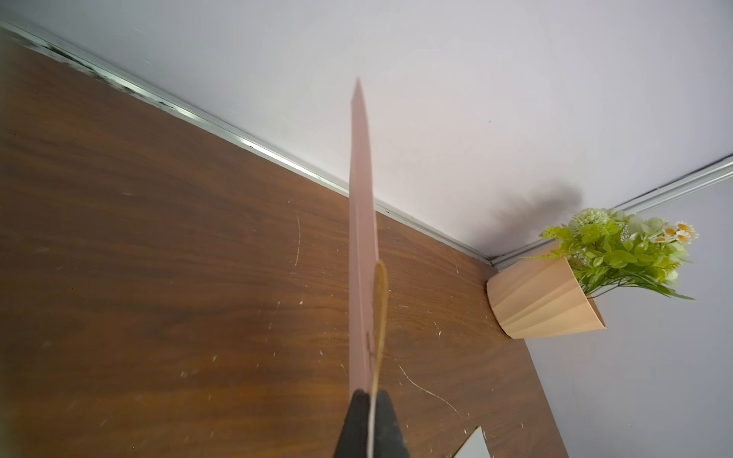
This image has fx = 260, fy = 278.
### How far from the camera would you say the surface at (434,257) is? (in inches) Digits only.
20

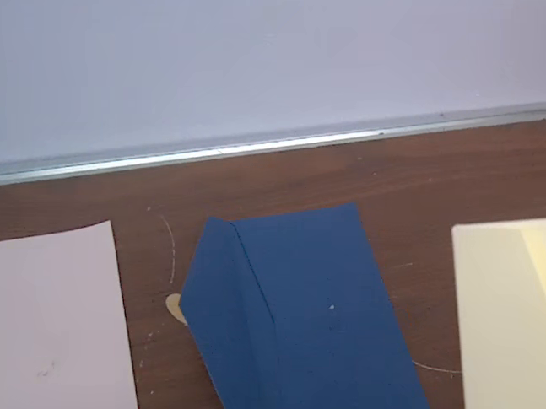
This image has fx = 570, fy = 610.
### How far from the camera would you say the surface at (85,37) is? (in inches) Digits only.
21

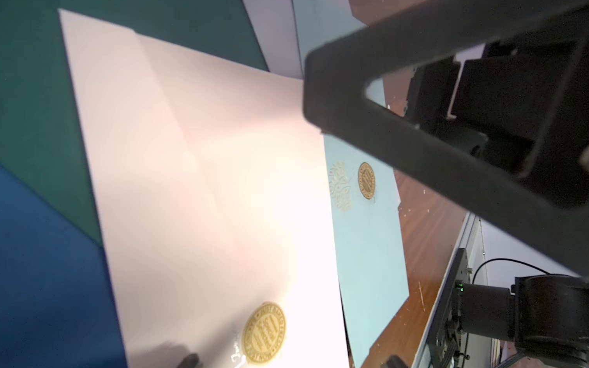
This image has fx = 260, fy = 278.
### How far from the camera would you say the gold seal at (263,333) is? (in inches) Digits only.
4

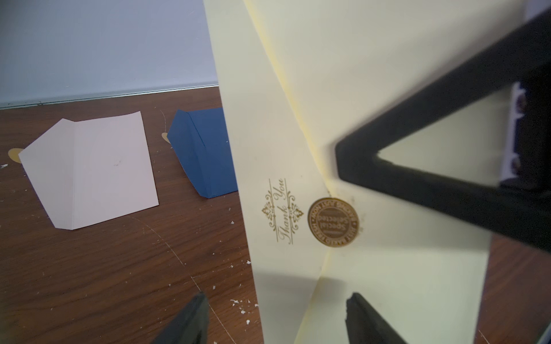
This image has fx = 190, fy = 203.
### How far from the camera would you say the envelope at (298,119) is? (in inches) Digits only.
3

